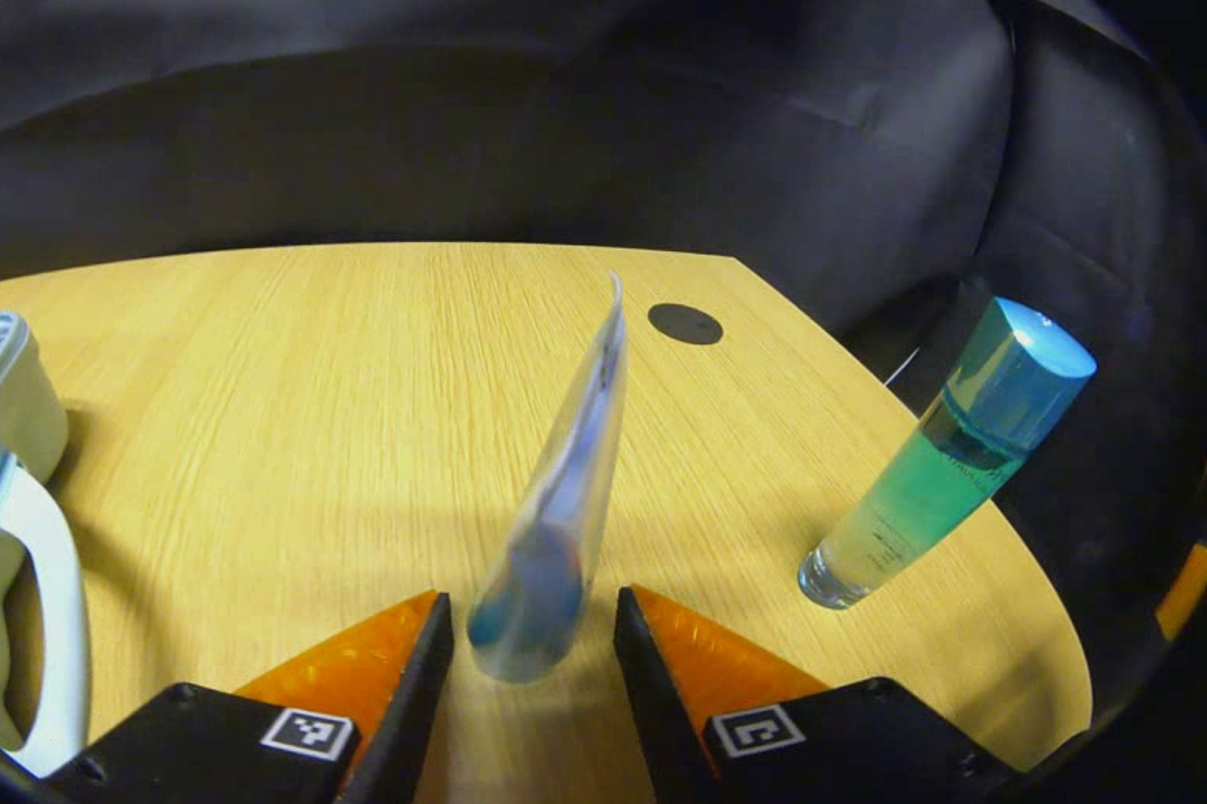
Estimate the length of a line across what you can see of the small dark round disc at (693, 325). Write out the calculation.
Actual size ≈ 5.4 cm
Edges: (647, 313), (722, 334)
Size in pixels = √((722 - 647)² + (334 - 313)²) = 78 px
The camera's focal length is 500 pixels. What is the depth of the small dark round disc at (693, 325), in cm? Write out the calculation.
Distance from the camera = focal length · actual size / size in pixels = 500 · 5.4 / 78 = 34.6 cm
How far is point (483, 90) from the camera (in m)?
0.304
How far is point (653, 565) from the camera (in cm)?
16.7
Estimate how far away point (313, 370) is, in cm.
23.1
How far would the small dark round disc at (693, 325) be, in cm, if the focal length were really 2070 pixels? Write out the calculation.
Distance from the camera = focal length · actual size / size in pixels = 2070 · 5.4 / 78 = 143.3 cm
